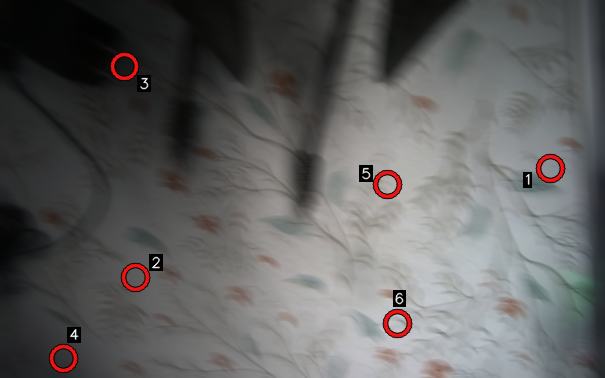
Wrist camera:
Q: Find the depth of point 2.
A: 16.2 cm
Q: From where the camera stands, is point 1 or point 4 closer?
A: Point 1
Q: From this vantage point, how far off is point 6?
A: 17.3 cm
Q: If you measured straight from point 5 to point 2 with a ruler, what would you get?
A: 19.9 cm
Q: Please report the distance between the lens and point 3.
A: 13.3 cm
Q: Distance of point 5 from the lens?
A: 14.9 cm
